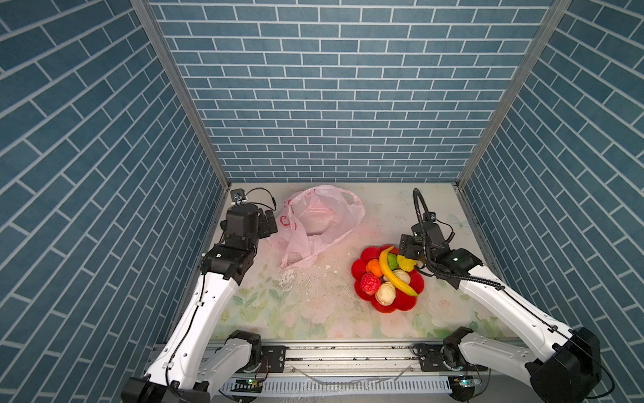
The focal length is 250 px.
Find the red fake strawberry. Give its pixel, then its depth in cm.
(369, 282), 83.3 cm
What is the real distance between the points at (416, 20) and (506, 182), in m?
0.66
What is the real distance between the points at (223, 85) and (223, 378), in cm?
90.1
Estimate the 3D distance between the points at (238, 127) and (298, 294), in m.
0.71
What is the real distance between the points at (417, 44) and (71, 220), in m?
1.03
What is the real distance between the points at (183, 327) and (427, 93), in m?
1.00
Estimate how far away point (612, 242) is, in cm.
59.1
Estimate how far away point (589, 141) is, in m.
0.65
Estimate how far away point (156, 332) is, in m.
0.78
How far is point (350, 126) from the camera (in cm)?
102.5
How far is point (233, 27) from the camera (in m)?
0.76
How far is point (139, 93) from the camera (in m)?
0.72
